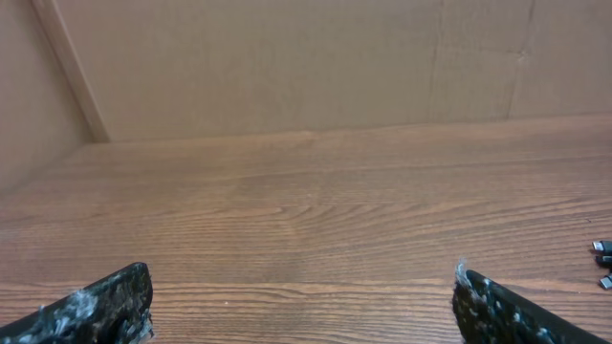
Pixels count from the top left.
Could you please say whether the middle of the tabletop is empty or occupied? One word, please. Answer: Empty
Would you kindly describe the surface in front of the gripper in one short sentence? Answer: It is a flat brown surface with a wood-grain pattern.
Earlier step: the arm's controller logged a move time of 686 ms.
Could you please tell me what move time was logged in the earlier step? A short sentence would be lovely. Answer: The logged move time was 686 ms.
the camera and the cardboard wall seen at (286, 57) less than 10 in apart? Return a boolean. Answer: false
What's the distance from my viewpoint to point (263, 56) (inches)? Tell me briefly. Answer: About 22.2 in.
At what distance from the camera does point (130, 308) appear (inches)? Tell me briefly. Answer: 3.3 in, roughly.
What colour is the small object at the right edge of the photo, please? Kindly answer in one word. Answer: Black
